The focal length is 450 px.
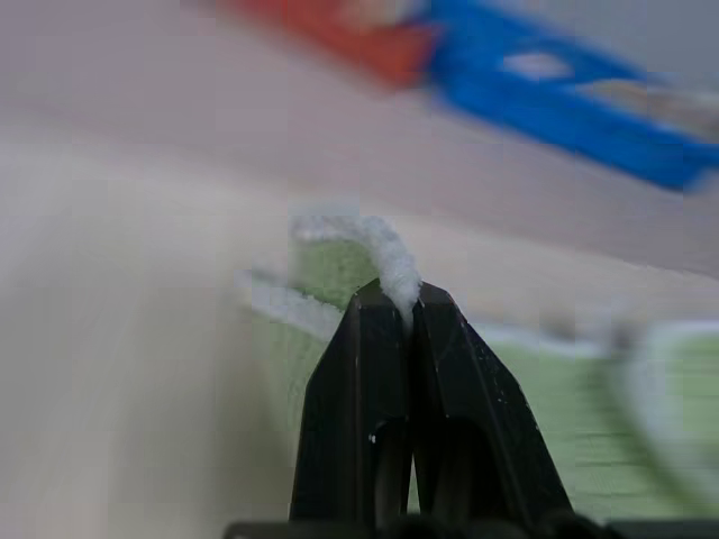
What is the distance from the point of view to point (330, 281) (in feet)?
0.366

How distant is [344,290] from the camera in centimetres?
10.8

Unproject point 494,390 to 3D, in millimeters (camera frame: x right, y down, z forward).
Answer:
(20, 17, 65)

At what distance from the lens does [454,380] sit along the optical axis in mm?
64

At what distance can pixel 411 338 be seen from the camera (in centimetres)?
7.5

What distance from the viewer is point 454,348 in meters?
0.068

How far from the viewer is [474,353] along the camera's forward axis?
6.8 cm

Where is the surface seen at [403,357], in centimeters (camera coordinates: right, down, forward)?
(0.7, 1.3, 6.8)

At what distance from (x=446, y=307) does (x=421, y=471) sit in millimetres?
26

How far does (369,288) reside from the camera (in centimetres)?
8.4

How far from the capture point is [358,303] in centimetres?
7.6

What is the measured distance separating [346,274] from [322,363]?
0.040m

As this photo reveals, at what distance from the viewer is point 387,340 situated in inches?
2.73

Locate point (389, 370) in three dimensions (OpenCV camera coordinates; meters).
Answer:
(0.005, 0.014, 0.065)
